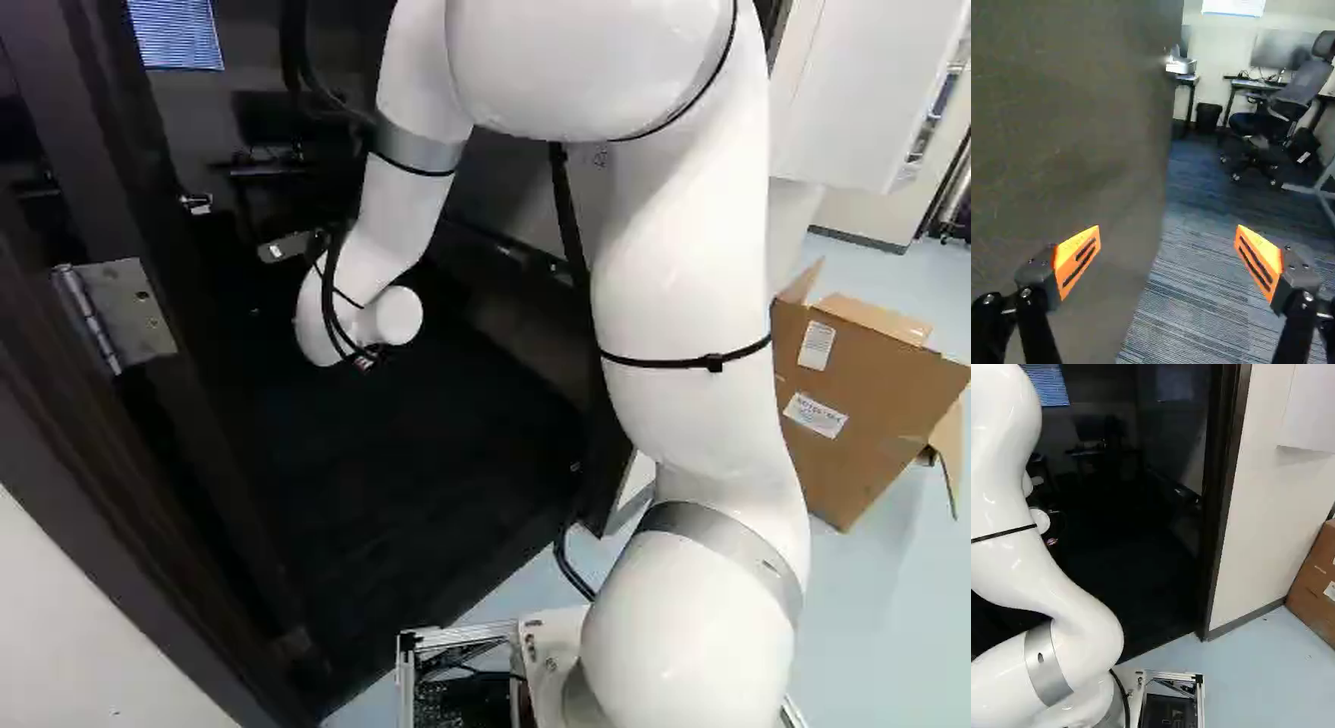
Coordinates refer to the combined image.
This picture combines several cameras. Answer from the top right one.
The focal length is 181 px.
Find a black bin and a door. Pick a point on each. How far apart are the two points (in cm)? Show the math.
Black bin: at (1208, 118), depth ≈ 265.2 cm
Door: at (1042, 137), depth ≈ 18.9 cm
Difference across the image ≈ 126.5 cm
Depth difference = 265.2 − 18.9 = 246.3 cm
Distance = √(difference across the image² + depth difference²) = √(126.5² + 246.3²) = 276.9 cm
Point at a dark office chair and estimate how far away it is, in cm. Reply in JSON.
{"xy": [1297, 87], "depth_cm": 157.1}
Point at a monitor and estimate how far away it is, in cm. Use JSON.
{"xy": [1274, 49], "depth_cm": 211.4}
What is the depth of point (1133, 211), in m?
0.525
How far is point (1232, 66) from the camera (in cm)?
241.5
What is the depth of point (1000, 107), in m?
0.145
